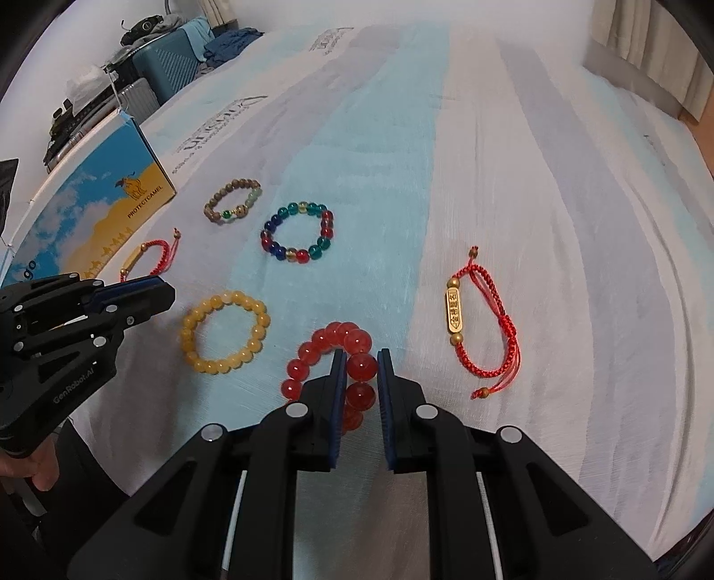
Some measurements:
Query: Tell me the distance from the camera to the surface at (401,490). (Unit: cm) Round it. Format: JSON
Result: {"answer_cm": 13}
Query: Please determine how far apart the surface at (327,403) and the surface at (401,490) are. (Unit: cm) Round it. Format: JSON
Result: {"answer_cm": 10}
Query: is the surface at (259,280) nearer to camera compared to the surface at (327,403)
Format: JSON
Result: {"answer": false}
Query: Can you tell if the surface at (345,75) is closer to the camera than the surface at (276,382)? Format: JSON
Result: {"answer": false}
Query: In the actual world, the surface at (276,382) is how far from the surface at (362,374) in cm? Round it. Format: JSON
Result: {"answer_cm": 8}
